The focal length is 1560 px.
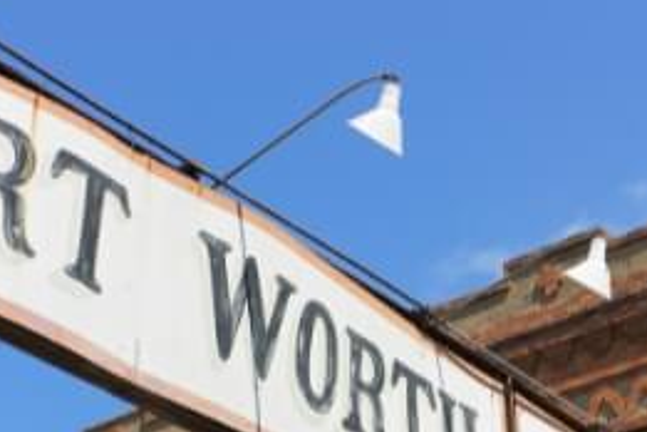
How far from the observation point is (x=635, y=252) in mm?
20027

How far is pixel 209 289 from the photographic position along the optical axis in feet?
14.5

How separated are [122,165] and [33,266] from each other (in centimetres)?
54

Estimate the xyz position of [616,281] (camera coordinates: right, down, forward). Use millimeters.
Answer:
(3676, 835, 19877)

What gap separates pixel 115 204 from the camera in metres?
4.23

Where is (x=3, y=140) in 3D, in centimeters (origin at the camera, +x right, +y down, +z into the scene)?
(-82, -19, 398)

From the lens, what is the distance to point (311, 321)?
4.75 m

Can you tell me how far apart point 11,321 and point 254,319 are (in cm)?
95

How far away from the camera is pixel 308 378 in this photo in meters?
4.65

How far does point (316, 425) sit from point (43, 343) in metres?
1.06

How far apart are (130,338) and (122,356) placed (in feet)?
0.21

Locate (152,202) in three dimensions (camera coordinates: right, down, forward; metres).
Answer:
(-0.48, -0.04, 4.36)

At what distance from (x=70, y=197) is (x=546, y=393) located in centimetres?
240

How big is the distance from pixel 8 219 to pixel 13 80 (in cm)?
42

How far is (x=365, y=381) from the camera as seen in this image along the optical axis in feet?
16.1

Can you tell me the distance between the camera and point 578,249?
20.3 m

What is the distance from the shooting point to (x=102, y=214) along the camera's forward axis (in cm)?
417

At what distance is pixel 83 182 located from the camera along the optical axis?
4159mm
